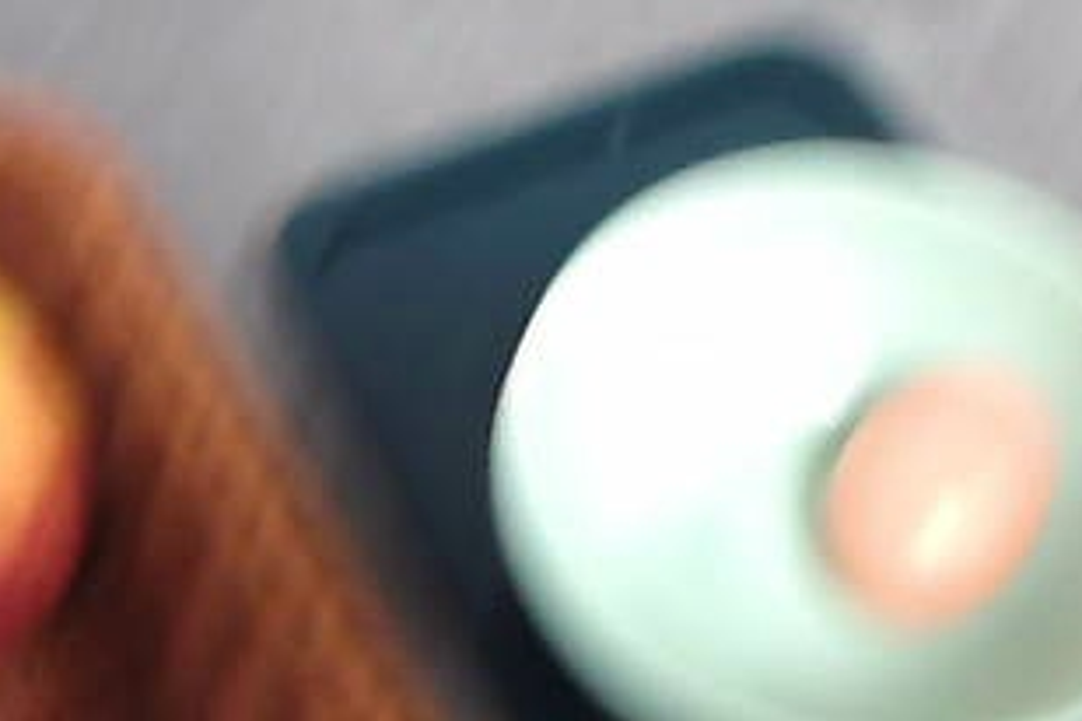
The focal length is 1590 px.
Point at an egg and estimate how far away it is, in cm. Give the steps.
Pixel: (940, 481)
Endpoints: (873, 610), (1008, 372)
Size in the image = √((1008 - 873)² + (610 - 372)²) = 274 px
Physical size ≈ 6.1 cm
Depth = focal length × physical size / size in the image = 1590 × 6.1 / 274 = 35.4 cm
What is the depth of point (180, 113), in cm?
40.1
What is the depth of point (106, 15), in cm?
41.6
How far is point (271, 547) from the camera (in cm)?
27.8
